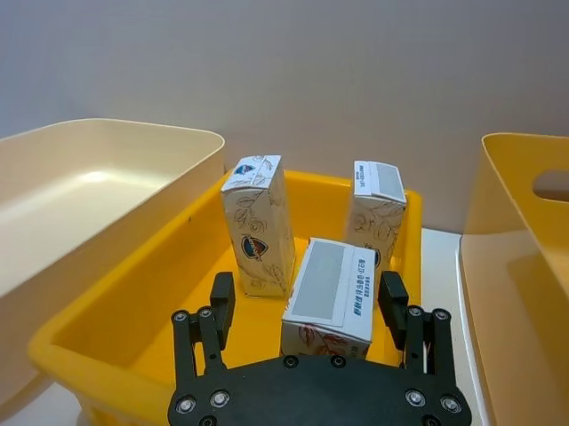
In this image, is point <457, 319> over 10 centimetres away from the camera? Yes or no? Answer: Yes
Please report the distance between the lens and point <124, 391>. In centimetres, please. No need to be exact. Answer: 14 centimetres
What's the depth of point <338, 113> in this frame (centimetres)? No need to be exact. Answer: 36 centimetres
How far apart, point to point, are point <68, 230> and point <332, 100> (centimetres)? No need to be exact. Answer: 32 centimetres
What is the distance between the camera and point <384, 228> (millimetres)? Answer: 236 millimetres
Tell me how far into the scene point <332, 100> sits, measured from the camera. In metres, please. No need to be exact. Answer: 0.36 metres
